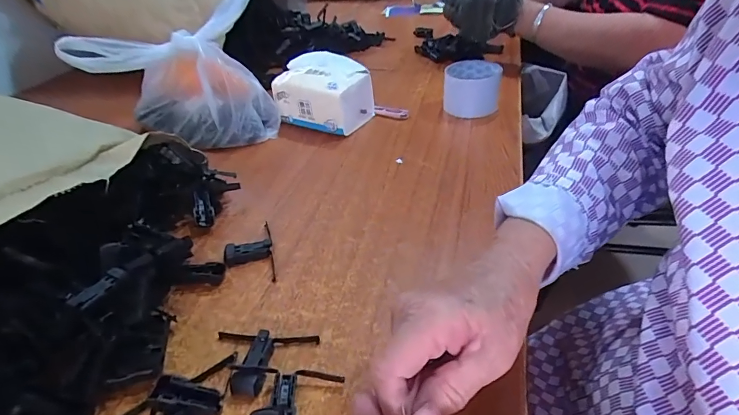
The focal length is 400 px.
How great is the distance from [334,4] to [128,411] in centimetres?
134.4

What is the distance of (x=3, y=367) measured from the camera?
10.86 inches

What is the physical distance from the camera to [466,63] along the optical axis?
0.635 m

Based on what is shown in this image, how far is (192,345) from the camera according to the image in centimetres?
33.1

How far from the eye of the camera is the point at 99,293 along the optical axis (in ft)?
0.979

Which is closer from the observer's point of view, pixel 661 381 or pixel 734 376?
pixel 734 376

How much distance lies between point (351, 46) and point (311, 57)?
290 millimetres

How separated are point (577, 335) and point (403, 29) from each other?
841 mm

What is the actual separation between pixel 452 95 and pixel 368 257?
1.115 ft

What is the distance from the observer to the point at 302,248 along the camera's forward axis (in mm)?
413

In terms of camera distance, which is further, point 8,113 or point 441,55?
point 441,55

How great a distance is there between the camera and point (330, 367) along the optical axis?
30.9 centimetres

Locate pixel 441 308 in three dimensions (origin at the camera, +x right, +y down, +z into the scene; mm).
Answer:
(40, 56, 221)

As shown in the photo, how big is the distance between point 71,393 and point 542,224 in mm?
349

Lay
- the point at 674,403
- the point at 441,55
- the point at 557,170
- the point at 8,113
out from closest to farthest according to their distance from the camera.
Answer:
the point at 674,403
the point at 557,170
the point at 8,113
the point at 441,55

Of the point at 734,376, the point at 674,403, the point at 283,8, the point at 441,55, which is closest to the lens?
the point at 734,376

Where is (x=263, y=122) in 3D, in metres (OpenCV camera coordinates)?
(-0.166, -0.133, 0.620)

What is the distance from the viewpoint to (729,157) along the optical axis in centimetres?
21.0

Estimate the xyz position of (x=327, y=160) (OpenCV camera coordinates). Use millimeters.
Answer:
(-57, -63, 538)

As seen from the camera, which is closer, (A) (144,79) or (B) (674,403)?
(B) (674,403)

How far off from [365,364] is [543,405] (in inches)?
7.09

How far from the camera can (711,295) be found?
196 mm

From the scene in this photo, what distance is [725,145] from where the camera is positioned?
0.212 meters
